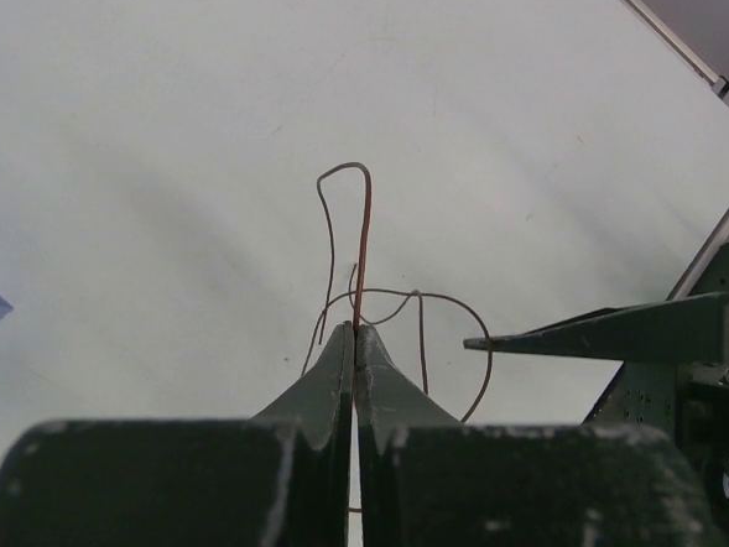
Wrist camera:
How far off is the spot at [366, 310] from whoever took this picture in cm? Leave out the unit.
42.9

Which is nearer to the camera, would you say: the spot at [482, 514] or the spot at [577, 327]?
spot at [482, 514]

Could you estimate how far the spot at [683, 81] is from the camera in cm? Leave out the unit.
53.5

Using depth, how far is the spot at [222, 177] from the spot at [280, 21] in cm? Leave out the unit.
16.2

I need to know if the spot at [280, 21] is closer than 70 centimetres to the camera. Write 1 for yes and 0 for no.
1

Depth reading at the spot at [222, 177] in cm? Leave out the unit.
42.0

